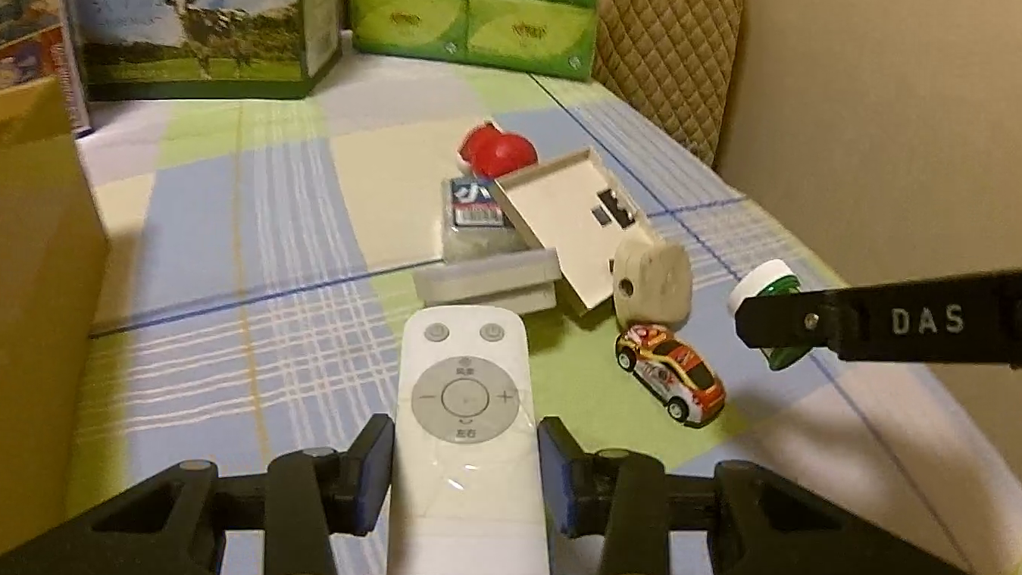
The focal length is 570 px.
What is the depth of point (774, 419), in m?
0.26
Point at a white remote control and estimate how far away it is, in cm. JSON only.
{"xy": [464, 387], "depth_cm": 16.0}
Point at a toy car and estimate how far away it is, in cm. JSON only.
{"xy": [673, 372], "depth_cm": 25.8}
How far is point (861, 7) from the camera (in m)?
0.61
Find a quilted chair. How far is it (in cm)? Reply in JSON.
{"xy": [673, 16], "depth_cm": 73.3}
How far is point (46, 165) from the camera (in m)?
0.23
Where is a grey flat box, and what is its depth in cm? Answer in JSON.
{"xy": [487, 281], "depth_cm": 25.2}
